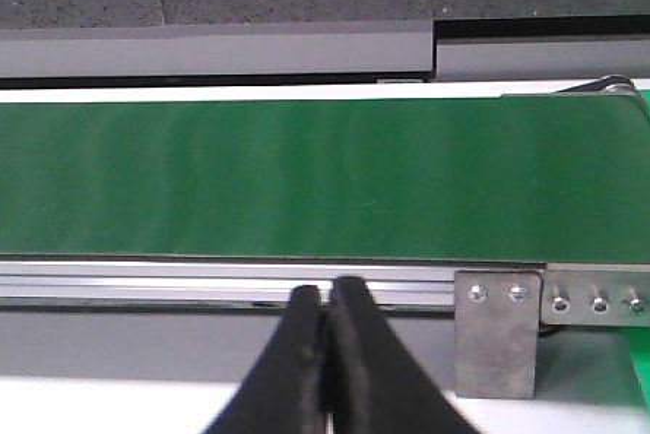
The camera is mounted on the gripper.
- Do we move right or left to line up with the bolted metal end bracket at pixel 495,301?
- Hmm, right.
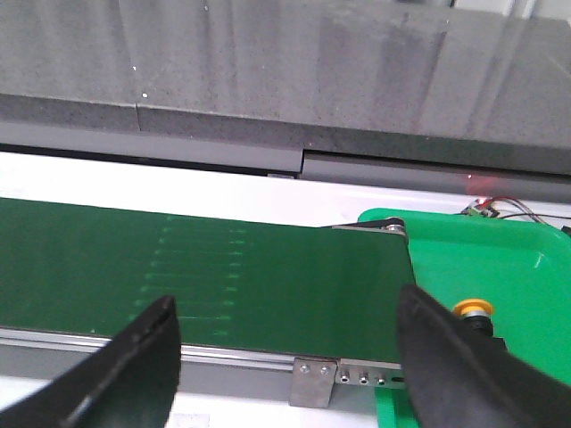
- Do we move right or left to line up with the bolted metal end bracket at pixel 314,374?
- Hmm, right.
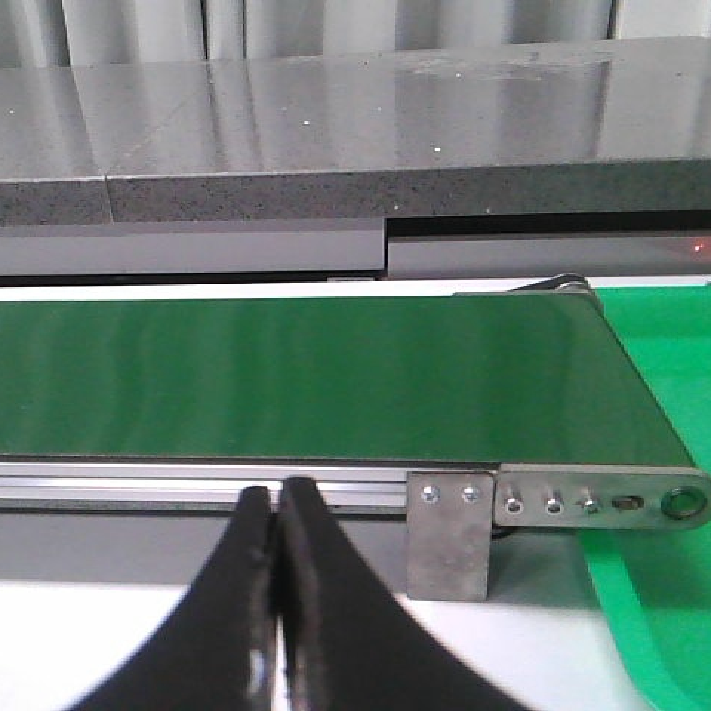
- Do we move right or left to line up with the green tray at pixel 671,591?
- Hmm, right.
